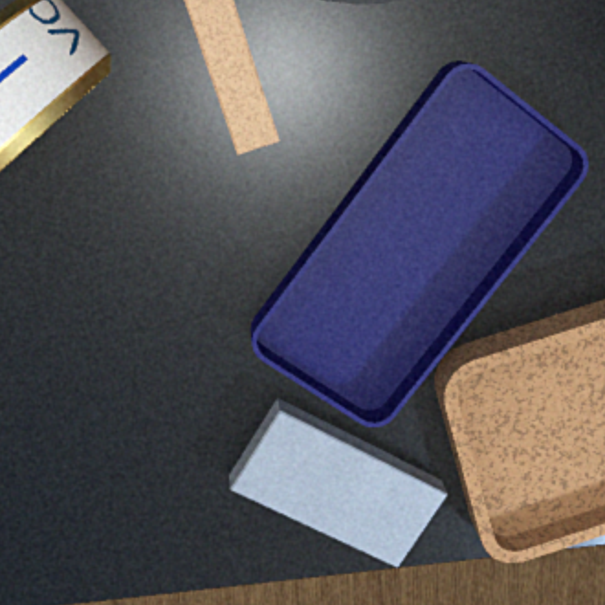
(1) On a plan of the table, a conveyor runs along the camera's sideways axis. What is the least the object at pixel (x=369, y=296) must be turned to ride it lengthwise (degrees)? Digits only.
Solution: 54
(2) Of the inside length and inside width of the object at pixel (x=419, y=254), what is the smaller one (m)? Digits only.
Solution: 0.069
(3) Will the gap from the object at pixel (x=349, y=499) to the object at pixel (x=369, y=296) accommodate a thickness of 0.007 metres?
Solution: Yes
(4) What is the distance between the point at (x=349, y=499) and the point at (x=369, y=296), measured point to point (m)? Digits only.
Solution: 0.092
